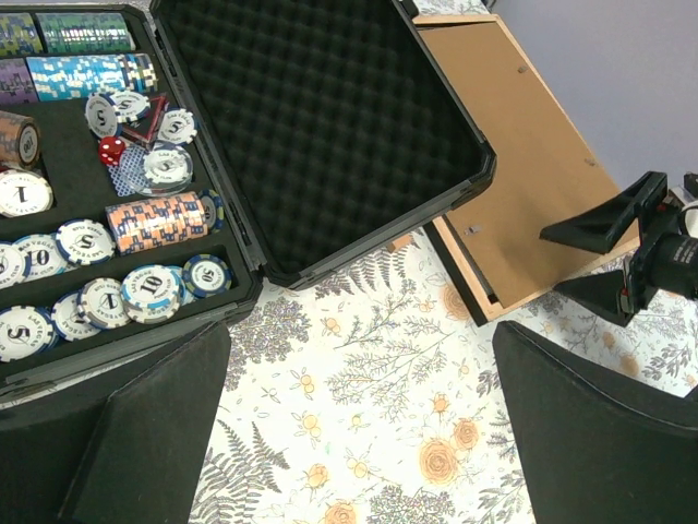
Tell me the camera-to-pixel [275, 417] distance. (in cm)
~40.2 centimeters

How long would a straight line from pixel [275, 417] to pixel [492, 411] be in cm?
~22.2 centimeters

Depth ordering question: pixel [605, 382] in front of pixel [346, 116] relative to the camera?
yes

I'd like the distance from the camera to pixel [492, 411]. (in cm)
~47.2 centimeters

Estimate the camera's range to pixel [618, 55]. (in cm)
~69.9 centimeters

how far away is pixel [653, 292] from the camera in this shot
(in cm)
~45.6 centimeters

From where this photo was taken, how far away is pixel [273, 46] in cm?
~43.8 centimeters

